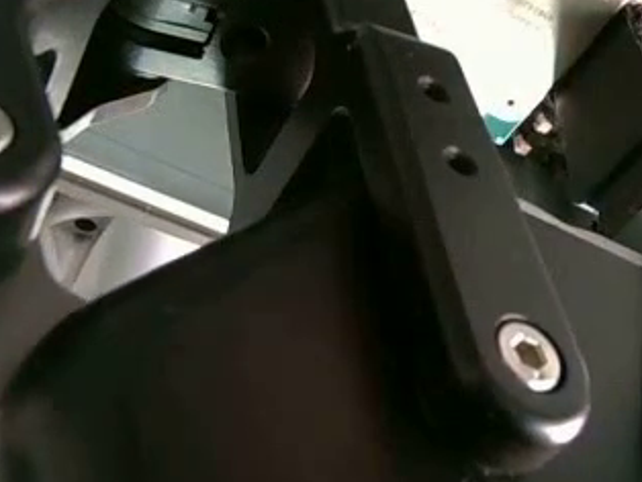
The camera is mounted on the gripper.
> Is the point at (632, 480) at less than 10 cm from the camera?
Yes
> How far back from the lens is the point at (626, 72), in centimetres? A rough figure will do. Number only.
14
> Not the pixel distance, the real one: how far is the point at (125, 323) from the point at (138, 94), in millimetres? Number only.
56
